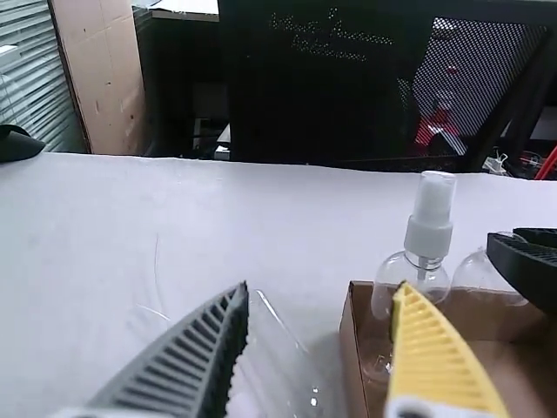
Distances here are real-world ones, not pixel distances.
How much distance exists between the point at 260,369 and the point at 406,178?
0.352m

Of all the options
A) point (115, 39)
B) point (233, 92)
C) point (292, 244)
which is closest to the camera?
point (292, 244)

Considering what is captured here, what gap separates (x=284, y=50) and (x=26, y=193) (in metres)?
0.399

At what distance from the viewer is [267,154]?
72.8cm

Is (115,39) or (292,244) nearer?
(292,244)

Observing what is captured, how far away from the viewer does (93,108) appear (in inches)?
52.25

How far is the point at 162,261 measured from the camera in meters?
0.380

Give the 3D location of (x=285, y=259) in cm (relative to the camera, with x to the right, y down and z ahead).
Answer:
(0.6, 4.9, 39.0)

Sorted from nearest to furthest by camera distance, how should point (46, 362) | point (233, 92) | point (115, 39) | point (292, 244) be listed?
point (46, 362), point (292, 244), point (233, 92), point (115, 39)

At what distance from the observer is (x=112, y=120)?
57.84 inches

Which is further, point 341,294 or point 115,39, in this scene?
point 115,39

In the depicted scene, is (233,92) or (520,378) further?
(233,92)

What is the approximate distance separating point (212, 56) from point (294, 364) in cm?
196.0

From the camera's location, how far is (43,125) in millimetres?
1084

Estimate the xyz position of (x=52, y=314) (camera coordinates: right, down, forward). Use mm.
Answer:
(-185, 85, 322)

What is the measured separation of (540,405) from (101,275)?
0.363 meters

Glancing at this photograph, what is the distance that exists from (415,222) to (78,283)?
294 mm

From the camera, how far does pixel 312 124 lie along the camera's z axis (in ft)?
2.235

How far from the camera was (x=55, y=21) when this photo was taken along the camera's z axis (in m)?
1.087

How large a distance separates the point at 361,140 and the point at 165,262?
1.458 feet

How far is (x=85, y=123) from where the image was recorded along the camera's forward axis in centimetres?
128.5

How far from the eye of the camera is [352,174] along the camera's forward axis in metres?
0.540

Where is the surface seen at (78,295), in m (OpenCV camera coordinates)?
(-0.173, 0.073, 0.340)
